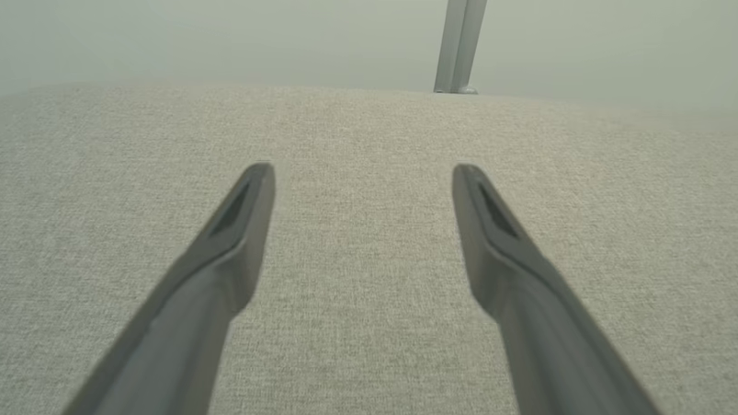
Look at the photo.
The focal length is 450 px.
1. Is point (55, 288) in front of point (640, 409), as seen from the camera? Reply YES or NO.
NO.
2. Is point (43, 201) in front of point (431, 315), as seen from the camera? Reply YES or NO.
NO.
3. Is point (388, 270) in front of point (289, 153), as seen from the camera? Reply YES or NO.
YES.
4. Checking: how far is point (140, 252) from my camera right now in centimeters?
~25.9 cm.
5. So how far is point (388, 270) from point (289, 153) in centimeters?
~13.6 cm.
